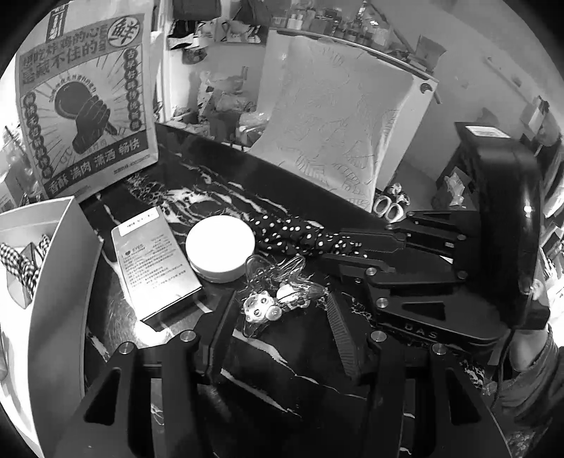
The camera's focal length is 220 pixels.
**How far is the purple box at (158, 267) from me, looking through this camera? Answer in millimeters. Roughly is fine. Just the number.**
133

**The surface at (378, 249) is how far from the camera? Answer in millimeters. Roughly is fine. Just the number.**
165

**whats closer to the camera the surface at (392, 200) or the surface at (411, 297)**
surface at (411, 297)

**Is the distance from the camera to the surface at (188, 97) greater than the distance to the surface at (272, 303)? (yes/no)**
Yes

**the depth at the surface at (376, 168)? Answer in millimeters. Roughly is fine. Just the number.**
653

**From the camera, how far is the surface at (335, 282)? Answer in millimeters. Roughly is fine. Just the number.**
169

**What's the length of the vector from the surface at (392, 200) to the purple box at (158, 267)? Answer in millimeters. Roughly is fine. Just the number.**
1625

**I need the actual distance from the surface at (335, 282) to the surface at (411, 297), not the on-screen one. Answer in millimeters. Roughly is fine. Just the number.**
72

